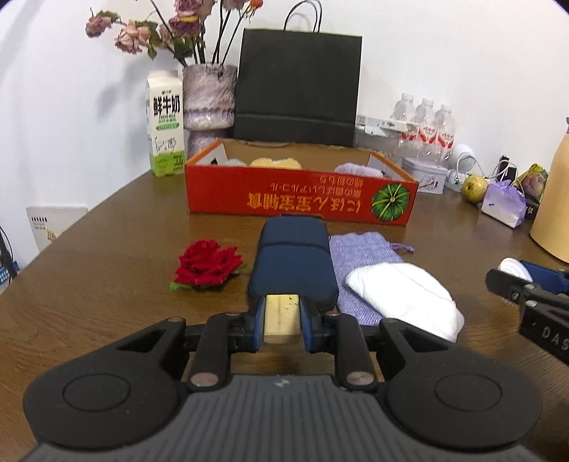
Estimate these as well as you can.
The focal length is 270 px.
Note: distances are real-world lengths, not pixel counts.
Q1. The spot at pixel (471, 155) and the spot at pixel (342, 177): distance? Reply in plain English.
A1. That's roughly 20.3 inches.

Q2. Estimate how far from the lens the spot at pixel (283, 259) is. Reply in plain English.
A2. About 9.2 inches from the camera.

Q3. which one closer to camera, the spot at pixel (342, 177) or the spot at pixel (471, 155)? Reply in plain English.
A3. It looks like the spot at pixel (342, 177) is nearer.

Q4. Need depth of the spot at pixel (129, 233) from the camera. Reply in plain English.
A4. 12.2 inches, roughly.

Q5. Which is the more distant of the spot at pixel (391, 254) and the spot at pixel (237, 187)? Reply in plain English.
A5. The spot at pixel (237, 187) lies farther out.

